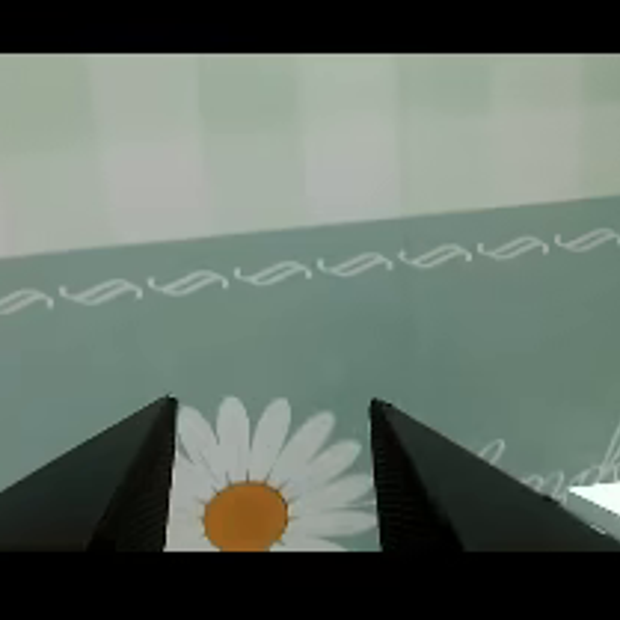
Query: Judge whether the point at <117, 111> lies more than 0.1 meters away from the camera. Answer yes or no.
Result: Yes.
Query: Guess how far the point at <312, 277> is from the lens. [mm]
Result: 299 millimeters.
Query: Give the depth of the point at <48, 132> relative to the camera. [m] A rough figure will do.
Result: 0.26 meters.
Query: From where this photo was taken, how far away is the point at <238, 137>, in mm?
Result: 279 millimeters.
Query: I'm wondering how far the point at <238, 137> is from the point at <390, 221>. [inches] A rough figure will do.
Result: 3 inches.
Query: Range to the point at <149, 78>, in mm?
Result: 267 millimeters.
